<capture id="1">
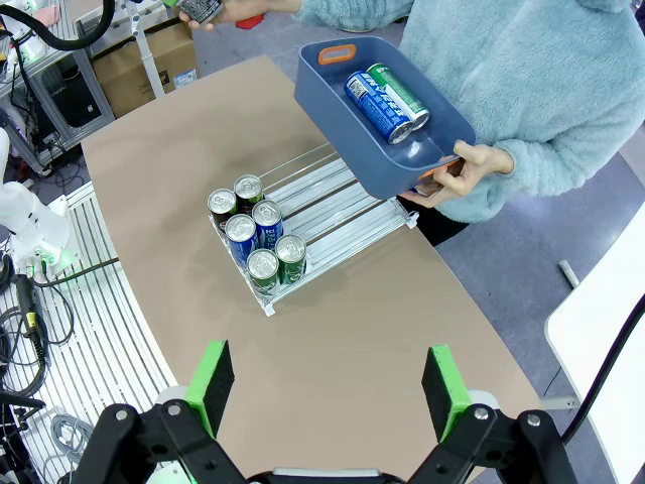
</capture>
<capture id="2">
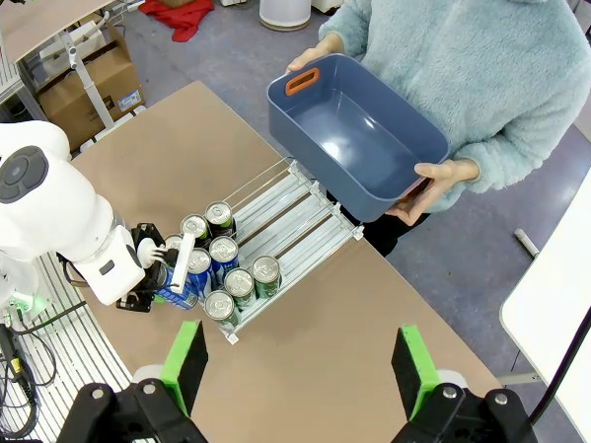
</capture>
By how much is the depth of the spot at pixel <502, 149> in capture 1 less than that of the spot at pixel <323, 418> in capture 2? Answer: 10.3 centimetres
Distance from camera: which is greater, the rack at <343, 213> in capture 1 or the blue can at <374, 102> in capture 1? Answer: the rack
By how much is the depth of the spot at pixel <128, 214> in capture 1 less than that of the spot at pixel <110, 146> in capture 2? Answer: 14.0 centimetres
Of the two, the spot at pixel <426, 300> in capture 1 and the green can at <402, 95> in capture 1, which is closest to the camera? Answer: the green can at <402, 95> in capture 1
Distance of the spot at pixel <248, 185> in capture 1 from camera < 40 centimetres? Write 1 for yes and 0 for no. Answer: 0
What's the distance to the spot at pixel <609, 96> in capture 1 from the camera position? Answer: approx. 39.6 centimetres
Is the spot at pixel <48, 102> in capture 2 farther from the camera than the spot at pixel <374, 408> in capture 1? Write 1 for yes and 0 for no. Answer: 1
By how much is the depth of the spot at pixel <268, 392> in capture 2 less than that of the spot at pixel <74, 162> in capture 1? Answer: 110.0 centimetres
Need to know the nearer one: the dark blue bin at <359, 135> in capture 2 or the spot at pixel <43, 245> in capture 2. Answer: the spot at pixel <43, 245> in capture 2
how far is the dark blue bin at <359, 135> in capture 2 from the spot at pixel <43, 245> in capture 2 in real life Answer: approx. 57.4 centimetres
